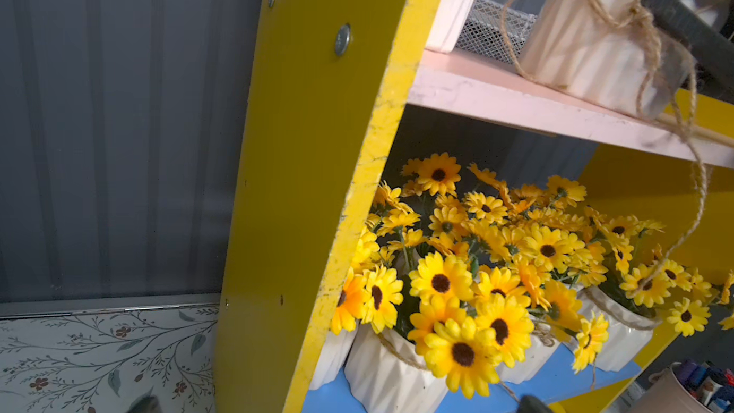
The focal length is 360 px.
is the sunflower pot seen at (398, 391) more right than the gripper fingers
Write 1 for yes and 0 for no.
1
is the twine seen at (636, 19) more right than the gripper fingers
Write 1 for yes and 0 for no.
1
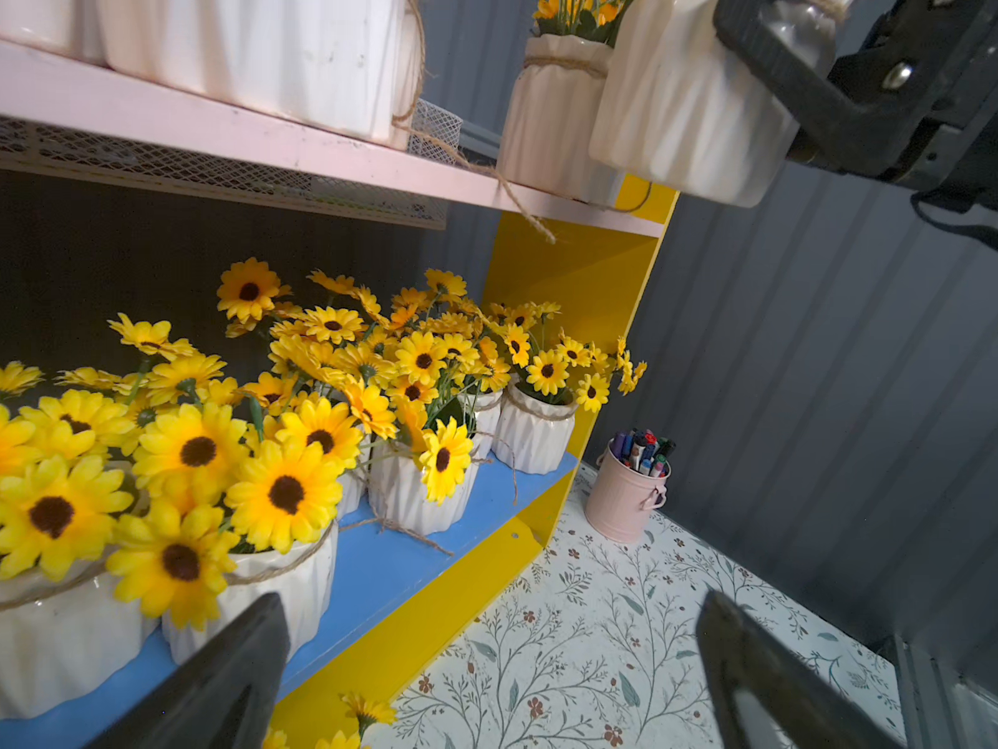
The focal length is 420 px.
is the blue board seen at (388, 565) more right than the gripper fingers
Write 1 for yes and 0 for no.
0
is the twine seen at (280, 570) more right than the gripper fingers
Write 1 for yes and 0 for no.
0
